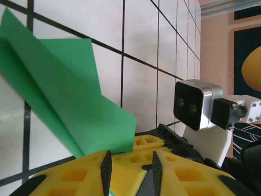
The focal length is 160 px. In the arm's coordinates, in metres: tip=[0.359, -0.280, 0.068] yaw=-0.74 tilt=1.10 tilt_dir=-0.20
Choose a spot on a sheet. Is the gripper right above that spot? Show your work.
Sheet: at (73, 110)
Spot straight below the gripper: (68, 144)
Error right in the picture: about -0.002 m
Error up in the picture: about 0.026 m
Picture right, in the arm's axes = (cos(yaw), sin(yaw)) = (cos(-0.74), sin(-0.74)) = (0.738, -0.674)
Picture up, in the arm's axes = (-sin(yaw), cos(yaw)) = (0.674, 0.738)
Move = error right * picture right + error up * picture up = -0.002 * (0.738, -0.674) + 0.026 * (0.674, 0.738) = (0.016, 0.021) m
New position = tip + move = (0.359, -0.280) + (0.016, 0.021) = (0.375, -0.259) m
Length of the move = sqrt(0.016^2 + 0.021^2) = 0.026 m
Lined up (within 0.02 m)? 0.026 >= 0.02, so no
